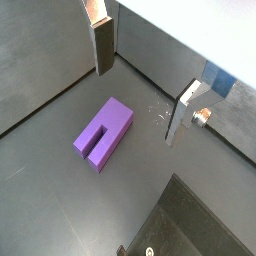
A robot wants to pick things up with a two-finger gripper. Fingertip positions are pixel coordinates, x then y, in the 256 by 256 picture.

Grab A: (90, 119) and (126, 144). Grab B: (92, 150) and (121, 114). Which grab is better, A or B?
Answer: A

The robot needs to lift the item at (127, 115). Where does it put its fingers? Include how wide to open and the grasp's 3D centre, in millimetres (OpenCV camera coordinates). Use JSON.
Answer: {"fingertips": [[90, 116], [125, 151]], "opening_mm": 87, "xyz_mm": [-33, 5, 279]}

